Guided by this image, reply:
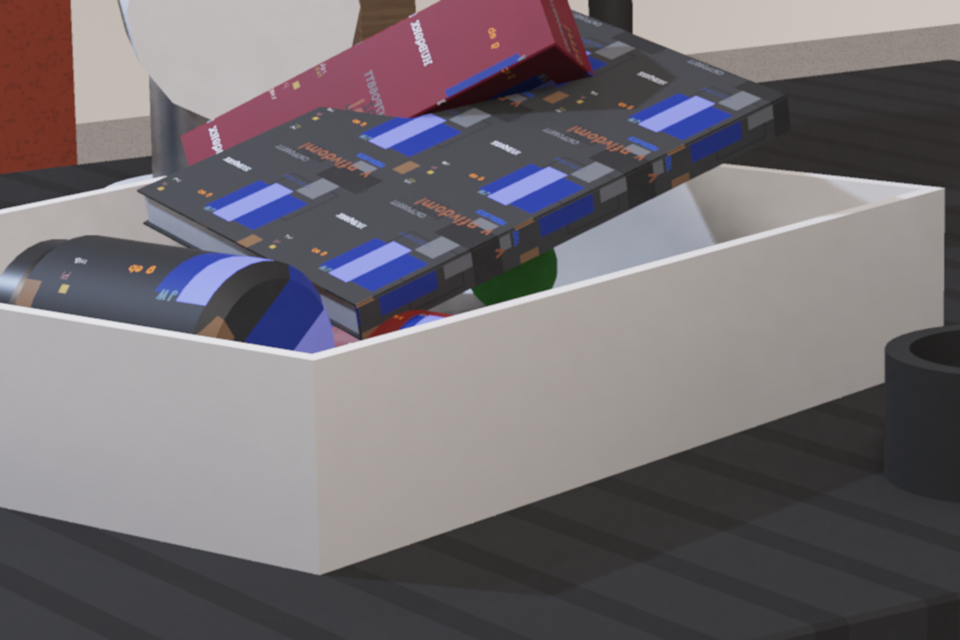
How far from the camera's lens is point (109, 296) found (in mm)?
1349

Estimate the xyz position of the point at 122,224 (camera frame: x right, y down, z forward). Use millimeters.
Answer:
(-154, -41, 1564)

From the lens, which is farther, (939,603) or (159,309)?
(159,309)

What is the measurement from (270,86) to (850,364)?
367 mm

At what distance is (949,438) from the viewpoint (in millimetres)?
1313

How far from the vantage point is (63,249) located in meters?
1.384

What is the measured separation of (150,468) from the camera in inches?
50.46

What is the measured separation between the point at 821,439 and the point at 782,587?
20.7 centimetres

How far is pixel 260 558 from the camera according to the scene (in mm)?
1255

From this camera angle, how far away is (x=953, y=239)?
5.948ft

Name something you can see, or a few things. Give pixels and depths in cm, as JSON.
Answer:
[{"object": "book", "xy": [465, 177], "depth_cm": 145.6}]

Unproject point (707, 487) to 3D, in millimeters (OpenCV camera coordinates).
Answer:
(84, 62, 1344)

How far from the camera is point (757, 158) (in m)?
2.063

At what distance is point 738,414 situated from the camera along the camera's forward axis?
1.426m

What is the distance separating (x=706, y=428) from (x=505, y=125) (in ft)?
0.548

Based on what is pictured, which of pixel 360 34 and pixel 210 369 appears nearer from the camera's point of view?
pixel 210 369

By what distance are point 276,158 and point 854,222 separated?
0.238m

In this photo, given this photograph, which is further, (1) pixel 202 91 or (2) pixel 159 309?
(1) pixel 202 91
